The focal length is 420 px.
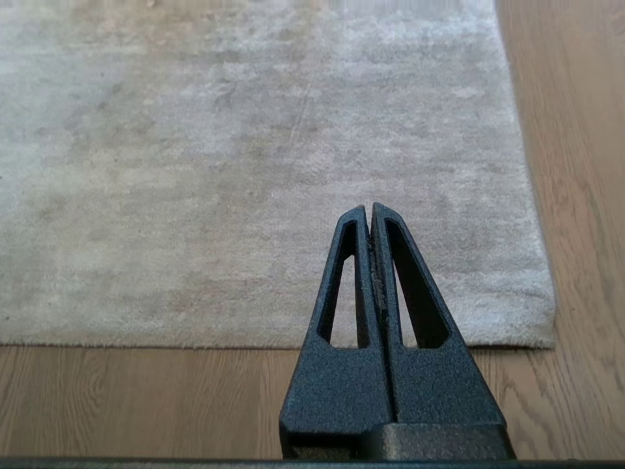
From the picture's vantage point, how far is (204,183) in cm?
83.2

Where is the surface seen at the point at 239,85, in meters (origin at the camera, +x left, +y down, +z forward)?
(0.157, -0.324, 0.932)

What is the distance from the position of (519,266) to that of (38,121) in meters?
1.001

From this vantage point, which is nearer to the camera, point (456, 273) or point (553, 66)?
point (456, 273)

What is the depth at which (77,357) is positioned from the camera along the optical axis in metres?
0.723

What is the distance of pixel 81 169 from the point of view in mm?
863

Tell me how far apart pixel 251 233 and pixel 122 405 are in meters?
0.349

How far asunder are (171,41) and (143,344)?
2.284 ft

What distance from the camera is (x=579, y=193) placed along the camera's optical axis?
2.541 ft

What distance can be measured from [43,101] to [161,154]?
1.041ft

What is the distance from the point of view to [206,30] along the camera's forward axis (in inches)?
39.71

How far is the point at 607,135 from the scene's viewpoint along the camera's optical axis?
2.708ft

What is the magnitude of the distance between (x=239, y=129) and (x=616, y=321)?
773 millimetres

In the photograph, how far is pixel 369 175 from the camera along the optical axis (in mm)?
814

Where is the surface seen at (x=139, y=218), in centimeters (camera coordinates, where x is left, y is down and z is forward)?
(32.3, -2.9, 80.8)

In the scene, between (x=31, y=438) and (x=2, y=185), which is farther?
(x=2, y=185)

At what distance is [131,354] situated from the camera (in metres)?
0.716

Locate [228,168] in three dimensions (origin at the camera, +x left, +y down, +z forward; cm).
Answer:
(16.4, -12.9, 84.2)

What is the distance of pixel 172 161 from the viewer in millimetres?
858

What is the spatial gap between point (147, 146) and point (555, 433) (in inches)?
34.96
